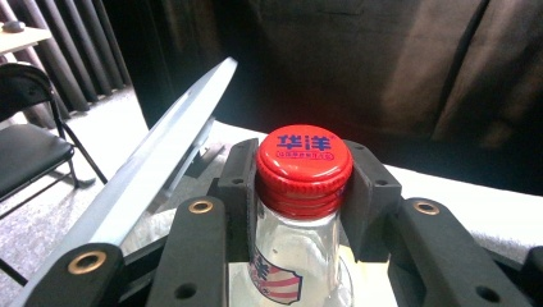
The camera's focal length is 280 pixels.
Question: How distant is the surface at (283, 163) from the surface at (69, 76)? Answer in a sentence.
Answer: The distance from the surface at (69, 76) to the surface at (283, 163) is 2.25 m.

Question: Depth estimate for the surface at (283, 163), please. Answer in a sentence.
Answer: The picture puts the surface at (283, 163) at a depth of 0.09 m.

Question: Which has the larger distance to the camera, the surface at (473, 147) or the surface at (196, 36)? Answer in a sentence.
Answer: Between the surface at (473, 147) and the surface at (196, 36), the object deeper in the scene is the surface at (196, 36).

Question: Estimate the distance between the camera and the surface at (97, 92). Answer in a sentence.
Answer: From the lens, the surface at (97, 92) is about 2.12 m away.

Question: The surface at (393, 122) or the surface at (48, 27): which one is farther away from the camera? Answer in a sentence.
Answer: Between the surface at (393, 122) and the surface at (48, 27), the object deeper in the scene is the surface at (48, 27).

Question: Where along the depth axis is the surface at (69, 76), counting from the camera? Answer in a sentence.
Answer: Measured from the camera, the surface at (69, 76) is 1.82 m away.

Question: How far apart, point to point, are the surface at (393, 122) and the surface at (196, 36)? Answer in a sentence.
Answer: From the surface at (393, 122) to the surface at (196, 36) it is 0.94 m.

